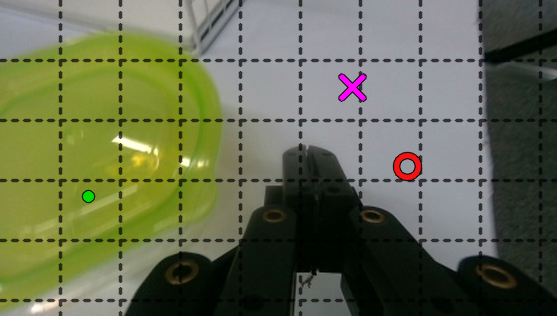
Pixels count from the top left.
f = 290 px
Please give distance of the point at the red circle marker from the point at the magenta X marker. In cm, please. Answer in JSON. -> {"result_cm": 6.7}
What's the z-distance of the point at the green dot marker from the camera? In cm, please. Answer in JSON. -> {"result_cm": 11.1}
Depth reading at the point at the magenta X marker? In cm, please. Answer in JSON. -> {"result_cm": 19.6}
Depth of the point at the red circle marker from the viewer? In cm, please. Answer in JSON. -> {"result_cm": 16.4}
